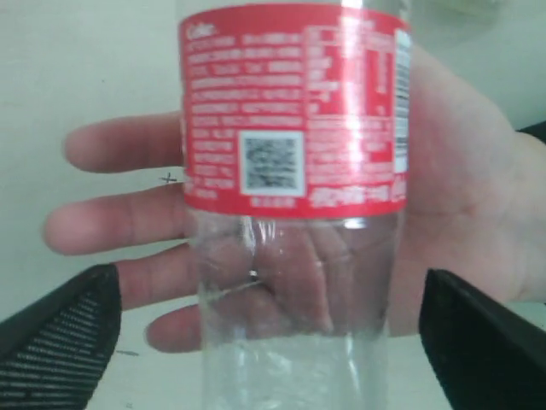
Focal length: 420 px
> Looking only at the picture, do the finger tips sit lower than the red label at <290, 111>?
Yes
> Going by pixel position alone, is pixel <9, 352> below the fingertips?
Yes
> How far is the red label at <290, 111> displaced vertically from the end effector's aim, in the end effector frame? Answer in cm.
Up: 5.6 cm
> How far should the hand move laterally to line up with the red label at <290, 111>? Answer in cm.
Right: 0.2 cm
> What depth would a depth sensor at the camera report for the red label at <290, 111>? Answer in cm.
Approximately 8.7 cm
